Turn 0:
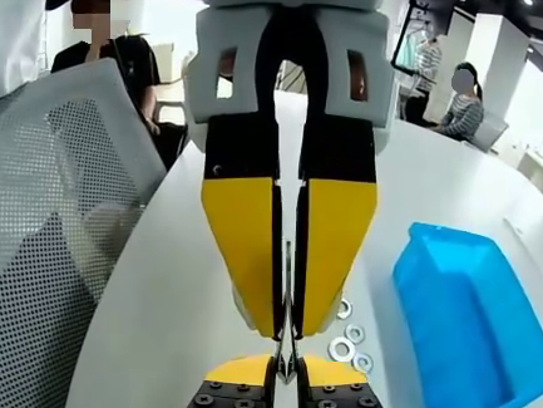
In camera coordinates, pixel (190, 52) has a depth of 3751mm.
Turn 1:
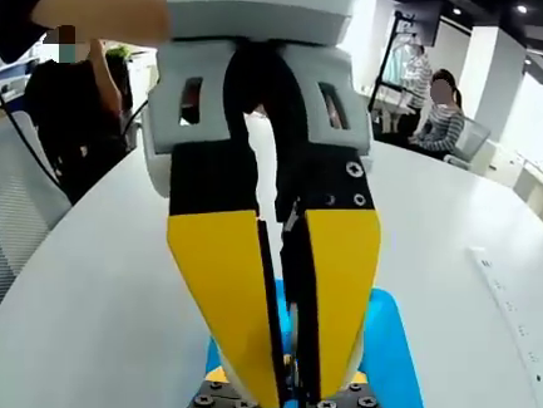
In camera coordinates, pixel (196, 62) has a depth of 89mm.
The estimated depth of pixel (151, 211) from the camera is 301mm.
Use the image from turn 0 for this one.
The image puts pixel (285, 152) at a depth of 387mm.
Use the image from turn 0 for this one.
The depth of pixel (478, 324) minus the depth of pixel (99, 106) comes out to -38mm.
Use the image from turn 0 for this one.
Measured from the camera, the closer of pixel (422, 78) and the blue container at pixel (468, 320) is the blue container at pixel (468, 320).
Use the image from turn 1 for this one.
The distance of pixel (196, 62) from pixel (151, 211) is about 250mm.
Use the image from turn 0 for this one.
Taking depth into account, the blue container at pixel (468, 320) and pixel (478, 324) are 15mm apart.
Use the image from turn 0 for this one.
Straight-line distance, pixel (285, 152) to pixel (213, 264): 229mm.
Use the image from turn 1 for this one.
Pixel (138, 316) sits 182mm from the camera.
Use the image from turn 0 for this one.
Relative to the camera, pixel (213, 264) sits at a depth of 206mm.
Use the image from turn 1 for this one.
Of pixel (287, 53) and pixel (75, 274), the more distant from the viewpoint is pixel (75, 274).
